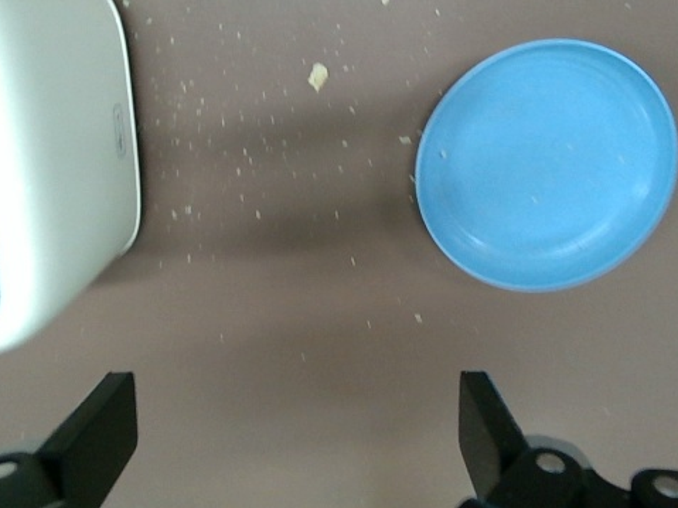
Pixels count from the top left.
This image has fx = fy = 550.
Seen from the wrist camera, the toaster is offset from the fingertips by 158 millimetres left.
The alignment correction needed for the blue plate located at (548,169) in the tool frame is 180 millimetres right and 43 millimetres up.
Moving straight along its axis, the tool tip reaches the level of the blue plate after 275 millimetres.
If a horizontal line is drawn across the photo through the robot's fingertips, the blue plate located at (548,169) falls above it.
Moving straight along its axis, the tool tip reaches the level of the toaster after 123 millimetres.
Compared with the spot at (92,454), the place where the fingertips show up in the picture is higher.
